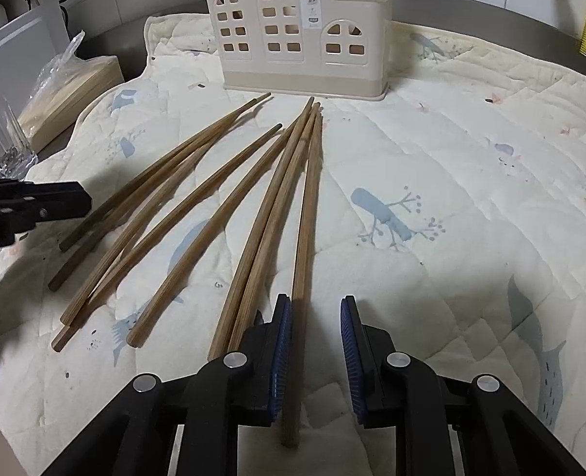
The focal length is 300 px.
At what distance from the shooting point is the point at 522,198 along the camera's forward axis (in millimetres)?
165

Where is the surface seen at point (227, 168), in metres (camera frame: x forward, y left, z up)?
(0.209, 0.048, 0.050)

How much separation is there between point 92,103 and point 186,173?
0.278m

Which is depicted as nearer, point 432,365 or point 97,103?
point 432,365

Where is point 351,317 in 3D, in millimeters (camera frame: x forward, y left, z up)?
(105, -21, -29)

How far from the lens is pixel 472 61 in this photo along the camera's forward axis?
26.0 centimetres

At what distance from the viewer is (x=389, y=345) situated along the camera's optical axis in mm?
87

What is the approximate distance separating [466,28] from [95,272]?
43.4 centimetres

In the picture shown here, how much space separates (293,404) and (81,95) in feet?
1.812

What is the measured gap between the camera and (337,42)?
229 millimetres

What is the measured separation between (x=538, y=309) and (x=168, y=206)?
0.782ft

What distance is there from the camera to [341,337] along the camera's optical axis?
12.6 centimetres

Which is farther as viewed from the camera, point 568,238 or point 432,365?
point 568,238

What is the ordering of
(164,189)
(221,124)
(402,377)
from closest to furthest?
(402,377), (164,189), (221,124)

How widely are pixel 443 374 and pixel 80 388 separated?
0.181m

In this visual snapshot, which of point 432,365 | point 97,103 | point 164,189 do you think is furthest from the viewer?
point 97,103

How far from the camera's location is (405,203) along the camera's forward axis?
0.173m

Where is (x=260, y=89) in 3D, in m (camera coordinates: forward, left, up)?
(0.299, 0.038, 0.163)

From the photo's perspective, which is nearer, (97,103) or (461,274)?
(461,274)

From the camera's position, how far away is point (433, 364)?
0.111 meters

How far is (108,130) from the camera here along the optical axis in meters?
0.299

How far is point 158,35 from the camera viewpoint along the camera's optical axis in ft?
1.217

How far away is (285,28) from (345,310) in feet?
0.847
